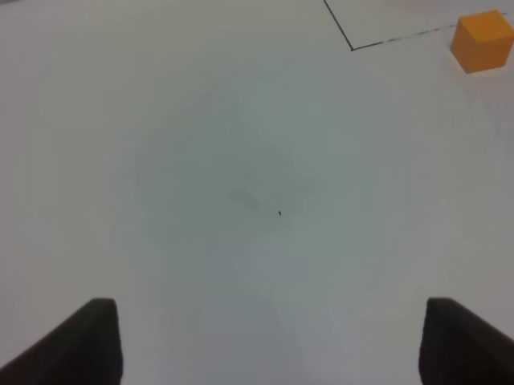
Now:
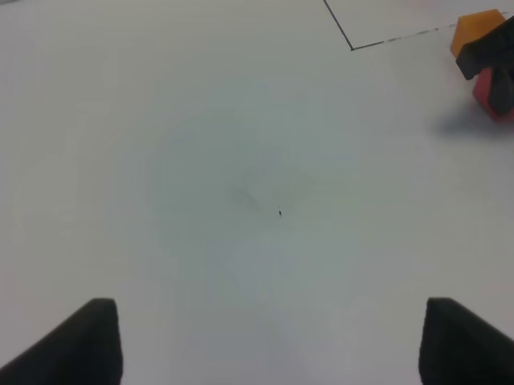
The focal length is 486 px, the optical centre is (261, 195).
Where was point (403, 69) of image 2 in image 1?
[404, 69]
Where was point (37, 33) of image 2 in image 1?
[36, 32]
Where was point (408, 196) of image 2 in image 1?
[409, 197]
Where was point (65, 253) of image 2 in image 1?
[65, 254]
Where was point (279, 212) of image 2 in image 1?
[279, 212]
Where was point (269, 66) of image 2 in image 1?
[269, 66]
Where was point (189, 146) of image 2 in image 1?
[189, 146]
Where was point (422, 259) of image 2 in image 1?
[423, 260]
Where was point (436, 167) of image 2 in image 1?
[437, 168]
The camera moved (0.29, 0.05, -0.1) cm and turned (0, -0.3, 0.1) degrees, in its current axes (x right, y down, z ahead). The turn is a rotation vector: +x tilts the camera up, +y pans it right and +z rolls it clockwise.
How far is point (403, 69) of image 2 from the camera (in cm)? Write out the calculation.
Match in image 1: (404, 69)
Lens distortion: small
Without the rotation = (404, 69) rotated by (0, 0.3, -0.1) degrees = (407, 69)
Shift in x = 407 - 403 = 4 px, too small to triangulate
Estimated depth ~ 50.7 cm
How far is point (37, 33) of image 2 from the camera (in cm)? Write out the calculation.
Match in image 1: (36, 32)
Lens distortion: small
Without the rotation = (36, 32) rotated by (0, 0.3, -0.1) degrees = (39, 33)
Shift in x = 39 - 37 = 2 px, too small to triangulate
Estimated depth ~ 59.0 cm
